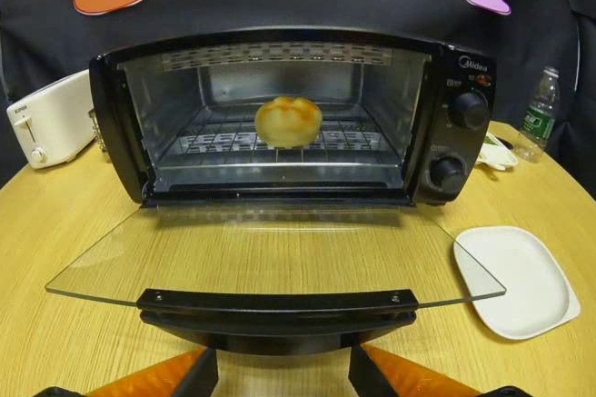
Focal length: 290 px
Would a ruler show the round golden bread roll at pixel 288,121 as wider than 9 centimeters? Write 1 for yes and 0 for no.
0
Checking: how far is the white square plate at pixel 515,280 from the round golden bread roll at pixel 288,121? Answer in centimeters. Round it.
26 centimeters.
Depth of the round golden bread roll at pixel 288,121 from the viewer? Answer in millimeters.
247 millimeters.
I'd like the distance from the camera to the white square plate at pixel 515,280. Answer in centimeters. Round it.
20 centimeters.
